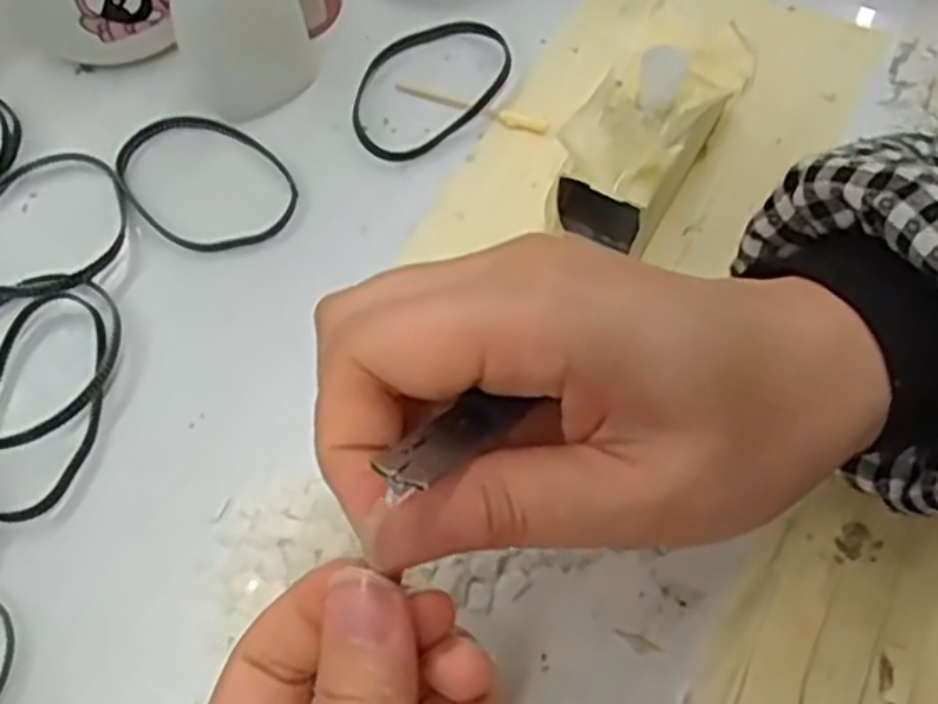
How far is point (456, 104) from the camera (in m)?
0.33
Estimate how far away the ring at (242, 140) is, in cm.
31.3
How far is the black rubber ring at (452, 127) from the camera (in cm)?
33.2
